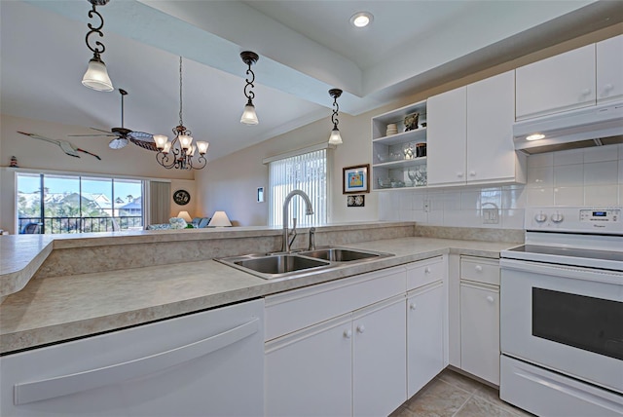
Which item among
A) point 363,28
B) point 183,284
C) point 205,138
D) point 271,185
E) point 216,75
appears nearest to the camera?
point 183,284

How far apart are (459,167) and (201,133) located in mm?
5408

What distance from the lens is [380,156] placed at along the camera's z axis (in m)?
2.79

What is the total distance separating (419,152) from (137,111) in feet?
18.2

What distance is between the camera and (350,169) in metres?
3.46

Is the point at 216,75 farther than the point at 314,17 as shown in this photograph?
Yes

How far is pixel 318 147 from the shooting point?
3.87 meters

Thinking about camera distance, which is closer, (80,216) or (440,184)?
(440,184)

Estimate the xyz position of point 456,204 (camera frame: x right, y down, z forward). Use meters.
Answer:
(1.29, -0.04, 2.48)

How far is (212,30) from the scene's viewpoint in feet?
5.88

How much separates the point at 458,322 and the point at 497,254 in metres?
0.53

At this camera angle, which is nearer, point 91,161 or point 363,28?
point 363,28

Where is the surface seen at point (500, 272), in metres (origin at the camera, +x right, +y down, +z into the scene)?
(1.13, 0.38, 1.67)

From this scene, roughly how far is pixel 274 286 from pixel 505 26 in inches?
86.7

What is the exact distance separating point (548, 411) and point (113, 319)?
208cm

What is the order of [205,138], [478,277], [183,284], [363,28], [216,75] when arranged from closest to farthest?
1. [183,284]
2. [478,277]
3. [363,28]
4. [216,75]
5. [205,138]

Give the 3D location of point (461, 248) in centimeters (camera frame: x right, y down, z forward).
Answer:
(101, 27, 187)

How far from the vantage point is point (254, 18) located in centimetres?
197

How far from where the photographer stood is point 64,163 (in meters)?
6.38

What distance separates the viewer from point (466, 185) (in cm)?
208

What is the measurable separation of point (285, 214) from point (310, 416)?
3.29 ft

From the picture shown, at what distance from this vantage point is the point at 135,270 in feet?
4.01

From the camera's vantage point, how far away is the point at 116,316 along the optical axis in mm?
713
